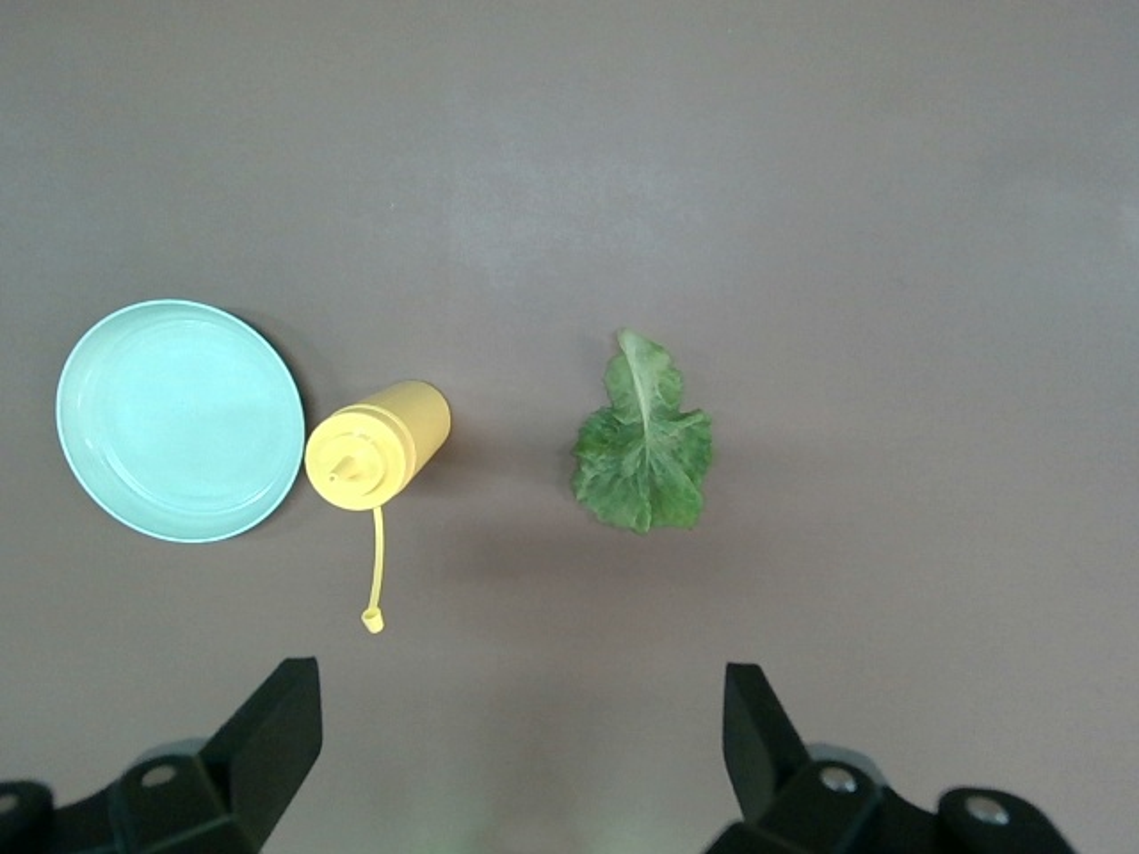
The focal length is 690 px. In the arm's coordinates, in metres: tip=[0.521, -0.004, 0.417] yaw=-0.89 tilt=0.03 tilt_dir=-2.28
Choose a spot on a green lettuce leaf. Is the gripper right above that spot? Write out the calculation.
Green lettuce leaf: at (643, 452)
Spot straight below the gripper: (553, 428)
Error right in the image ~ 0.073 m
Error up in the image ~ -0.018 m
Image right, in the arm's axes = (cos(yaw), sin(yaw)) = (cos(-0.89), sin(-0.89)) = (0.629, -0.777)
Image up, in the arm's axes = (-sin(yaw), cos(yaw)) = (0.777, 0.629)
Move = error right * image right + error up * image up = 0.073 * (0.629, -0.777) + (-0.018) * (0.777, 0.629) = (0.032, -0.068) m
New position = tip + move = (0.521, -0.004) + (0.032, -0.068) = (0.553, -0.072) m
Distance to move = sqrt(0.032**2 + (-0.068)**2) = 0.075 m
Lined up (within 0.02 m)? 0.075 >= 0.02, so no
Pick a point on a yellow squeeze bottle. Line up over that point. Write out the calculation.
Yellow squeeze bottle: at (365, 452)
Spot straight below the gripper: (553, 428)
Error right in the image ~ -0.109 m
Error up in the image ~ 0.012 m (as if seen from straight overhead; perspective puts the point's pixel below the landing spot)
Image right, in the arm's axes = (cos(yaw), sin(yaw)) = (cos(-0.89), sin(-0.89)) = (0.629, -0.777)
Image up, in the arm's axes = (-sin(yaw), cos(yaw)) = (0.777, 0.629)
Move = error right * image right + error up * image up = -0.109 * (0.629, -0.777) + 0.012 * (0.777, 0.629) = (-0.059, 0.092) m
New position = tip + move = (0.521, -0.004) + (-0.059, 0.092) = (0.462, 0.088) m
Distance to move = sqrt((-0.059)**2 + 0.092**2) = 0.109 m
Lined up before the move (within 0.02 m)? 0.109 >= 0.02, so no
